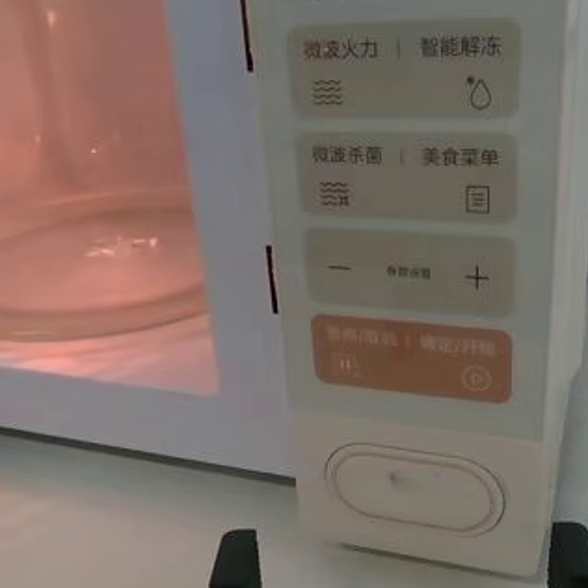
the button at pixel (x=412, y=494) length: 5.6 cm
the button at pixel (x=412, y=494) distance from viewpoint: 22.6 cm
